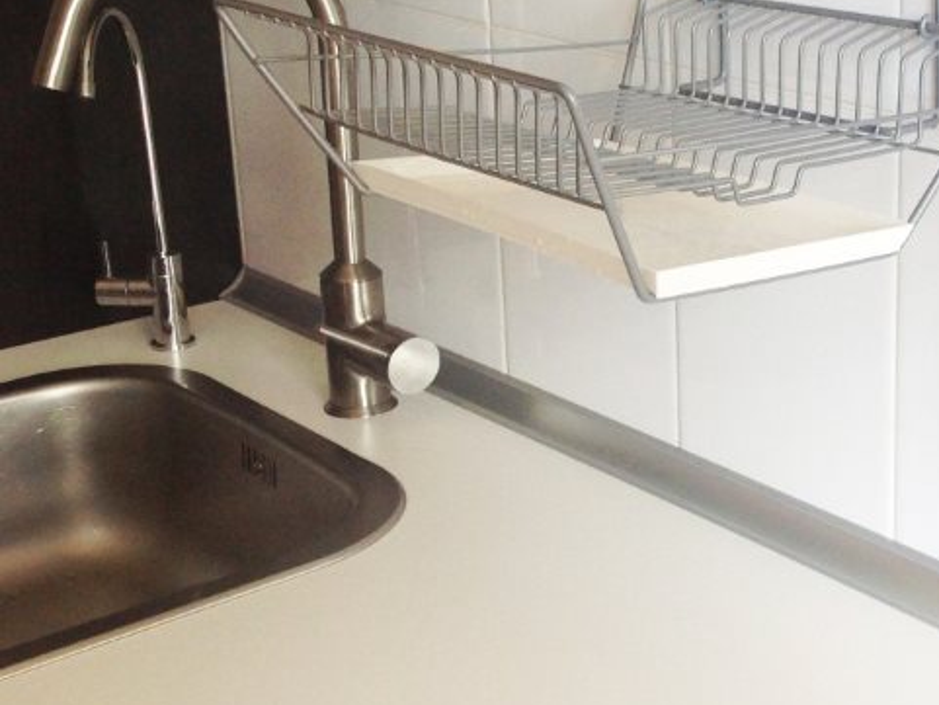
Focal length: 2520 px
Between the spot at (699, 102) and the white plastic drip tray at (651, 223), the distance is 0.16 metres.
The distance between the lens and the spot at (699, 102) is 1.43 metres.
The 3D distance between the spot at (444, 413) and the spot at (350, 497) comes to 0.14 metres.
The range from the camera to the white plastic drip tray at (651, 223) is 1.29 metres.
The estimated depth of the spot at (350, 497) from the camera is 1.56 metres.
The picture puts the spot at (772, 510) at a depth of 1.48 metres.
